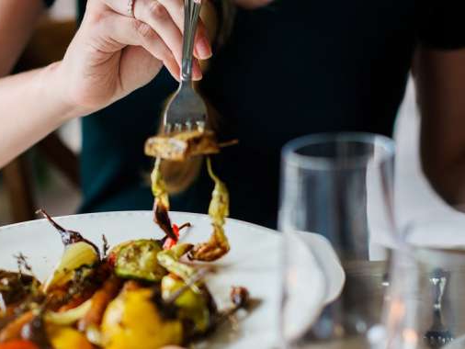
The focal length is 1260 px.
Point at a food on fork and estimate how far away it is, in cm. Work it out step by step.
Position in the image: (182, 145)
Opposite edges: (145, 149), (216, 141)
Size in pixels = sqrt((216 - 145)^2 + (149 - 141)^2) = 71 px
True size ≈ 4.8 cm
Distance = focal length * true size / size in pixels = 1260 * 4.8 / 71 = 85.2 cm
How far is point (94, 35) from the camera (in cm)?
92.5
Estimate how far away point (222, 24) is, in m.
1.216
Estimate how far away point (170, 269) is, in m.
0.827
